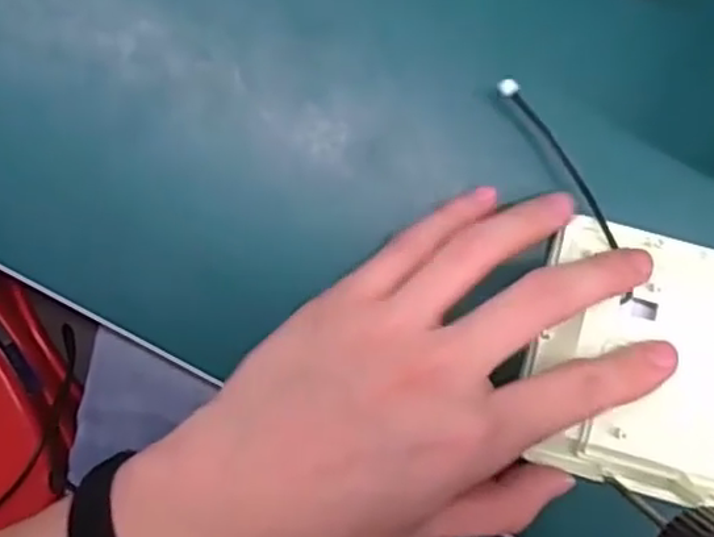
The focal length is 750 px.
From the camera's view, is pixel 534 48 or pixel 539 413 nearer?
pixel 539 413

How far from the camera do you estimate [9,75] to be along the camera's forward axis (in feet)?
0.97

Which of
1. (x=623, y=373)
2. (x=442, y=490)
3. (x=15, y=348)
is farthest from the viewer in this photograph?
(x=15, y=348)

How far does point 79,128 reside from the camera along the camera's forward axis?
0.30 meters

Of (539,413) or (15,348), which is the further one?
(15,348)

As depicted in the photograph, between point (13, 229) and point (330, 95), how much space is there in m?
0.14

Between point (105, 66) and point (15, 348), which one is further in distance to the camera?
point (15, 348)

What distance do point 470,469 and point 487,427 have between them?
0.048 ft

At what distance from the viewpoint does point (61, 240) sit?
0.995 ft

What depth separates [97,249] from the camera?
0.31 meters

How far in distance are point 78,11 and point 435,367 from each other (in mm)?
205

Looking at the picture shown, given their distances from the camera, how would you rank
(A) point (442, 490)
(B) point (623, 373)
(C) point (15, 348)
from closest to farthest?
(A) point (442, 490) → (B) point (623, 373) → (C) point (15, 348)

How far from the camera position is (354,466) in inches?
10.46

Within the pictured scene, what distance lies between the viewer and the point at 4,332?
0.62m

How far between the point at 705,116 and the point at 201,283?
220 mm

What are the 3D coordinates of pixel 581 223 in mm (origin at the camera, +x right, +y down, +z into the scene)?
(88, -20, 314)

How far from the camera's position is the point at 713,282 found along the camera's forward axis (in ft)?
1.03

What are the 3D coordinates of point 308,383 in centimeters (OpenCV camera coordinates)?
(-1.9, 4.1, 28.3)

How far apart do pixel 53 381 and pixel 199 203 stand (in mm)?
415

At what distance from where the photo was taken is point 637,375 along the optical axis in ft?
0.98

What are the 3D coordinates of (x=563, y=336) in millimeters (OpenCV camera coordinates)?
(80, 25, 318)

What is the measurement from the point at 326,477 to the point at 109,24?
0.20m

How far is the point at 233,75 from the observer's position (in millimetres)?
309
